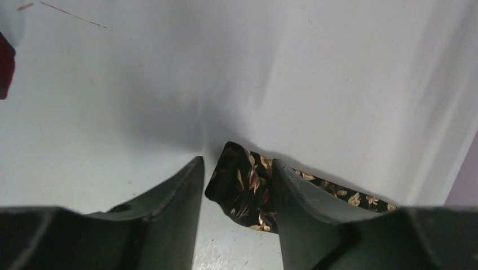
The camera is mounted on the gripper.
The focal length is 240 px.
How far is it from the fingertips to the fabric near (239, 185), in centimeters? ~1.3 cm
